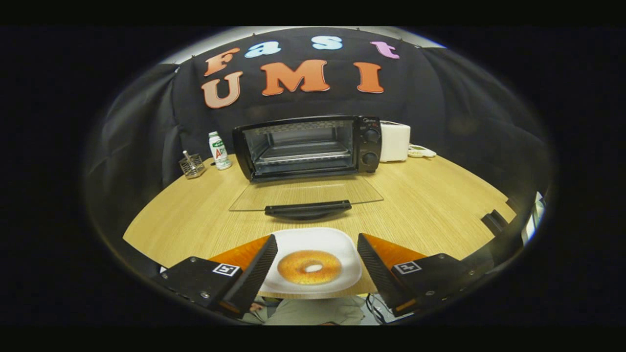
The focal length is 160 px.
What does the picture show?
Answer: A fisheye view of a gripper near a plate with a ring-shaped bread, facing an open toaster oven on a wooden table.
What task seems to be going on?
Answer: The gripper seems to be moving a plate of bread into or out of the toaster oven.
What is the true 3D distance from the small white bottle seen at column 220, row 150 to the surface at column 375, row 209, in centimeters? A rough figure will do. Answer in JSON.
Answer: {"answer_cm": 58}
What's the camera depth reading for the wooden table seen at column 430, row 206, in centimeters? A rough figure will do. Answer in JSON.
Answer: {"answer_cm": 28}
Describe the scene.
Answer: A black toaster oven with its door open sits on a light wooden table in front of a dark curtain with colourful letters on it. A gripper's two fingers are on either side of a white plate holding a golden ring-shaped bread. A white bottle, a small rack-like object and a white boxy item also stand on the table.
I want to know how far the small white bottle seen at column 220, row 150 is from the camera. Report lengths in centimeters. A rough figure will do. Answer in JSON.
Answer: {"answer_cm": 53}
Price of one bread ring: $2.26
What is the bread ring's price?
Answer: $2.26
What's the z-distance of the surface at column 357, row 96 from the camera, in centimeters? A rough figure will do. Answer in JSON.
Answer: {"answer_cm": 71}
